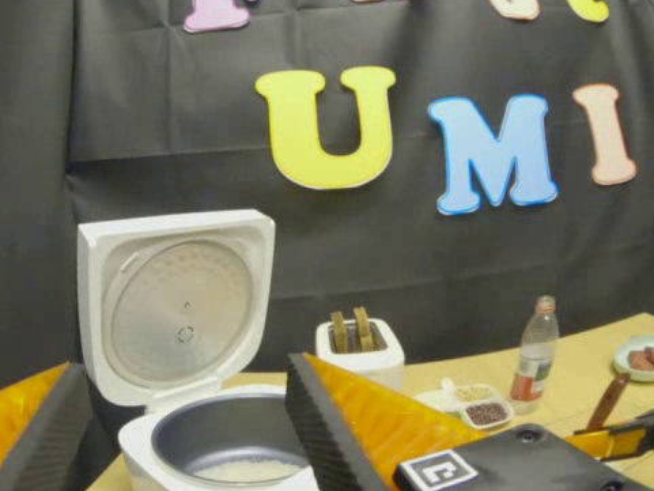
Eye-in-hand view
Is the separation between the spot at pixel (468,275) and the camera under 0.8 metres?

no

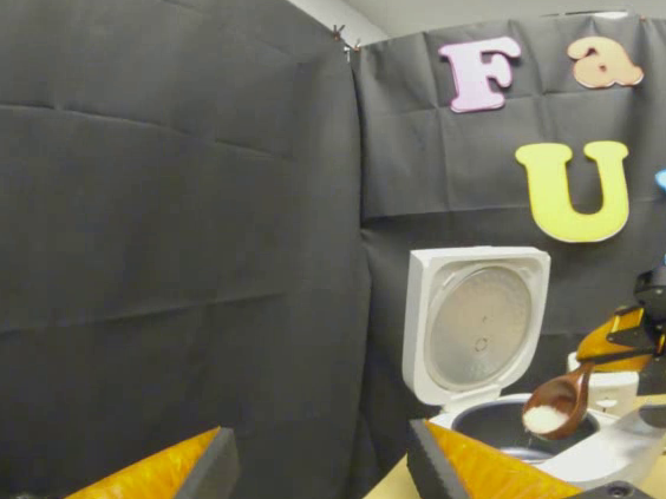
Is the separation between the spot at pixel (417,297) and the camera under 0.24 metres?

no

